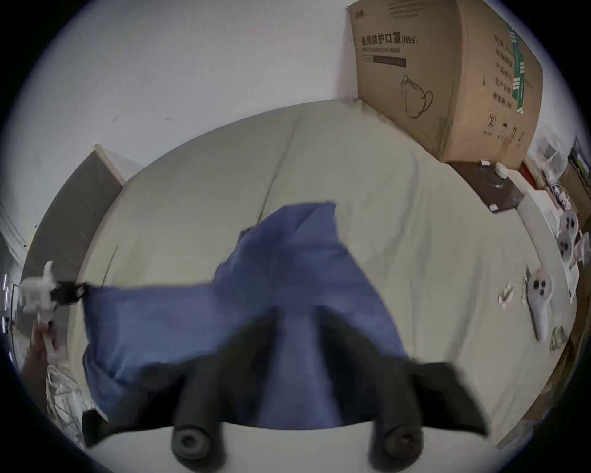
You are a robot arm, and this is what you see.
point (259, 108) depth from viewpoint = 669 millimetres
depth to point (389, 151) = 326 millimetres
point (429, 203)–point (389, 151) distance = 166 millimetres
point (149, 220) range from camera = 366 millimetres
point (429, 203) camera distance = 231 millimetres
distant one of point (429, 137), point (390, 309) = point (429, 137)
